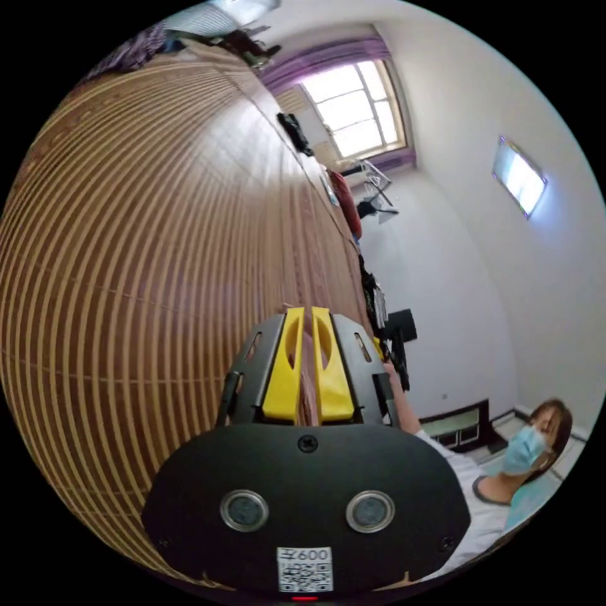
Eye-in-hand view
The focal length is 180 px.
The camera's distance to the spot at x=404, y=233 is greater than its distance to the spot at x=166, y=286 by three hundred forty-four centimetres.
The nearer to the camera, of the spot at x=296, y=291 and the spot at x=421, y=278, is the spot at x=296, y=291.
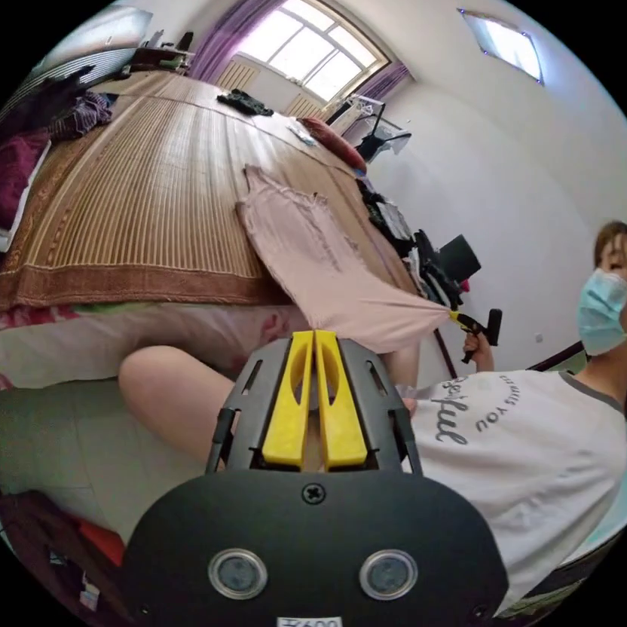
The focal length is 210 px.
The camera's distance to the spot at x=461, y=209 is greater than its distance to the spot at x=230, y=294 by two hundred forty-five centimetres.
The nearer to the camera, of the spot at x=491, y=288 and the spot at x=150, y=203, is the spot at x=150, y=203.
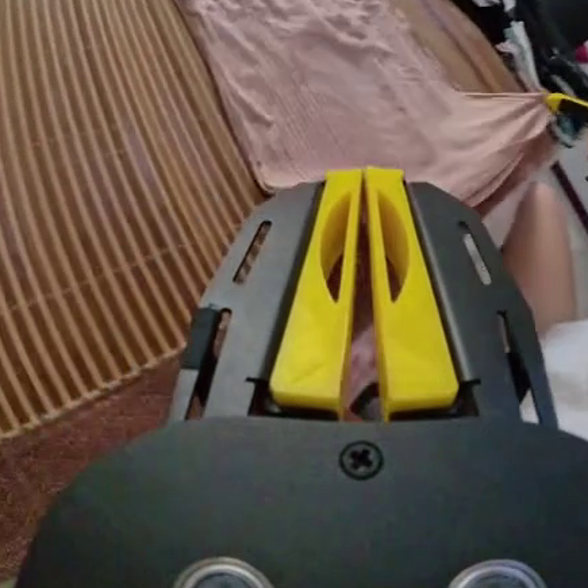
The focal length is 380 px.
The nearer to the camera, of the spot at x=511, y=7 and the spot at x=92, y=389, is the spot at x=92, y=389.
